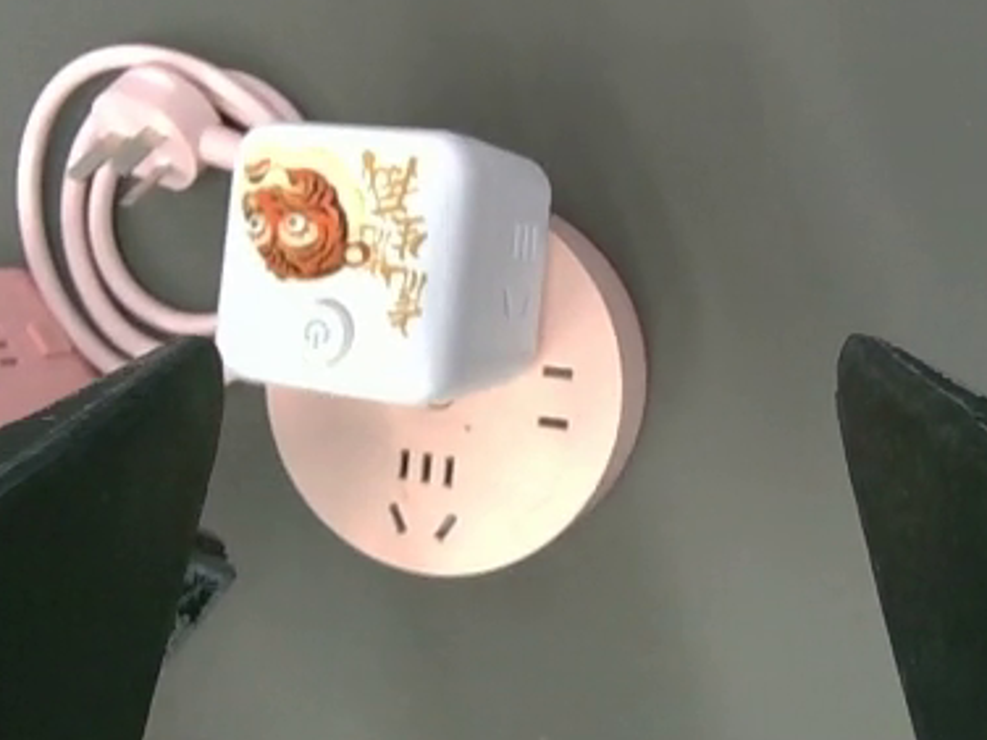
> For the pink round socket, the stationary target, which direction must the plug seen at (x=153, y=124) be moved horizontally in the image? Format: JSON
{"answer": "right"}
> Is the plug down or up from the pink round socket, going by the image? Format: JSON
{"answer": "up"}
